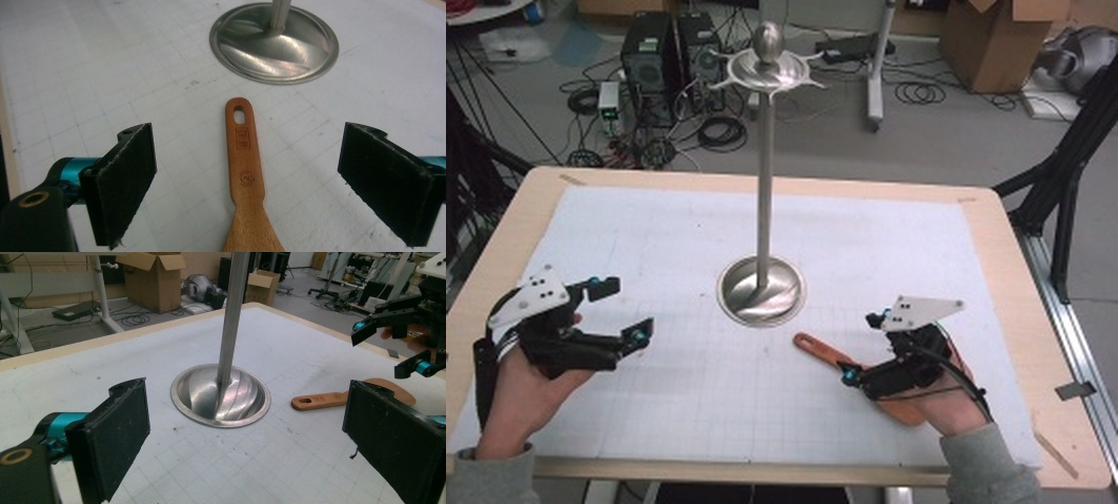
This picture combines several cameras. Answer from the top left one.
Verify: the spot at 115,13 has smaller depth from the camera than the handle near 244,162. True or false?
false
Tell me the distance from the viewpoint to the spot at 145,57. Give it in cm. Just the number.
24.9
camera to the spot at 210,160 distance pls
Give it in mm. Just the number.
182
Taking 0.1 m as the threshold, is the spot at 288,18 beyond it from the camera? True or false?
true
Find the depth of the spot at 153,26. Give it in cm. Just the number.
28.0
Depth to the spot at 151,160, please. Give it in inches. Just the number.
3.7
